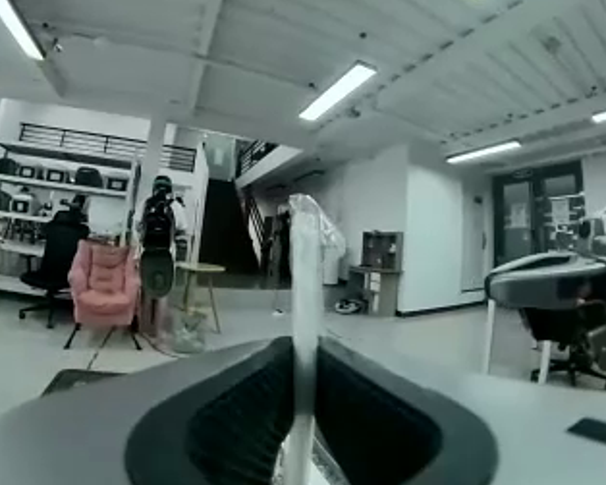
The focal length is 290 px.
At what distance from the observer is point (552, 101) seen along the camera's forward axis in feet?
8.720

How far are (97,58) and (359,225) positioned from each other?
471.2 centimetres

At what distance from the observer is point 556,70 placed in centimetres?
209.1

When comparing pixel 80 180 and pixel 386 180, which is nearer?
pixel 80 180

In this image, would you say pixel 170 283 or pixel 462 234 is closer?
pixel 170 283

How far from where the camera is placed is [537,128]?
3118 millimetres

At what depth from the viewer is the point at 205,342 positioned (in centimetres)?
276.5

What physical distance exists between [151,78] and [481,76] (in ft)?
12.671

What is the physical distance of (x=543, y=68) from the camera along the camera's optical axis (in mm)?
2120

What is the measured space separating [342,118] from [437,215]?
7.561ft

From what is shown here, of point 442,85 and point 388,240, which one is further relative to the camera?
point 388,240

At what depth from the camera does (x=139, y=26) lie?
80.55 inches

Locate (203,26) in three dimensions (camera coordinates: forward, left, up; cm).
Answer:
(192.1, 83.3, 175.2)

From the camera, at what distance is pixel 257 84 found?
3125mm

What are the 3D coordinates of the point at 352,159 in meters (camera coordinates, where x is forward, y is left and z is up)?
(5.482, -0.970, 1.616)

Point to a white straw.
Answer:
(305,285)

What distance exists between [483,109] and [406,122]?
3.502 feet

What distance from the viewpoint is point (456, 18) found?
176.6cm
